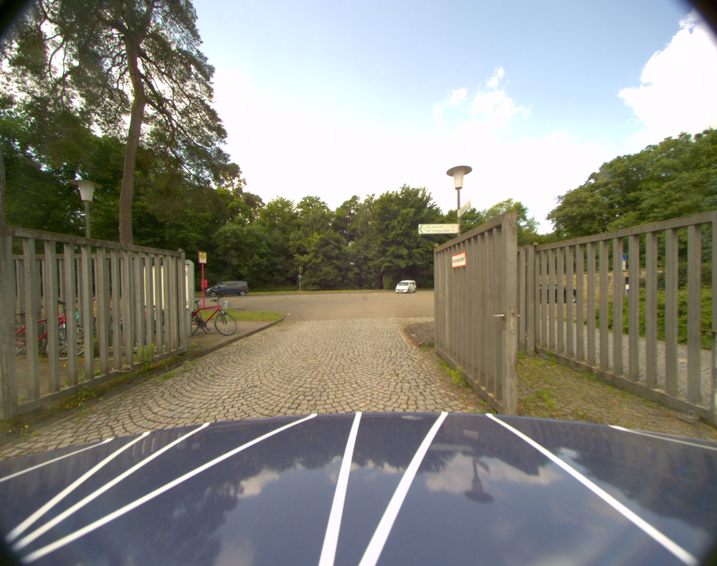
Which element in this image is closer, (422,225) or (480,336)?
(480,336)

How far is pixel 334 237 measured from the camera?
47.3m

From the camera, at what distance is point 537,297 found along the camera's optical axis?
4.94 meters

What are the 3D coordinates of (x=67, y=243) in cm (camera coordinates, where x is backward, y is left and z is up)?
(-2652, 3032, 416)

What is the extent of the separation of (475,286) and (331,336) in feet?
18.7

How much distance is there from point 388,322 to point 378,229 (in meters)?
36.2

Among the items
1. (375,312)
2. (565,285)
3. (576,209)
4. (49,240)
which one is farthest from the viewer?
(576,209)

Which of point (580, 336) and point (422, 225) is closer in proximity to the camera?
point (580, 336)

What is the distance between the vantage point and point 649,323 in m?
3.08

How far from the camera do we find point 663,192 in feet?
83.5

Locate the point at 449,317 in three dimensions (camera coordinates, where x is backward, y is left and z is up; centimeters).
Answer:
(-425, -153, -58)

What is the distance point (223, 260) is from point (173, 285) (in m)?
41.5

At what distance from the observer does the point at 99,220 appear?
25.2m

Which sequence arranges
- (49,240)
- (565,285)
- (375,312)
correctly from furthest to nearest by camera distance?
(49,240)
(375,312)
(565,285)

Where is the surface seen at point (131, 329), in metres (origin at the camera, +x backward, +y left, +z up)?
(-4.27, 3.81, -0.79)

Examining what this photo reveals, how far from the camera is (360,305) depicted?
18.3 meters

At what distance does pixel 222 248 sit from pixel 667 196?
2058 inches

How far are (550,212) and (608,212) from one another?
7.67 meters

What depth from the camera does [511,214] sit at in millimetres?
62889

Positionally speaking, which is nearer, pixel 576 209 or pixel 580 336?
pixel 580 336

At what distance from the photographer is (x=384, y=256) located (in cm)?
5192

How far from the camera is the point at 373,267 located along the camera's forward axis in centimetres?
4943

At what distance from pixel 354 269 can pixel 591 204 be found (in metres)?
36.8
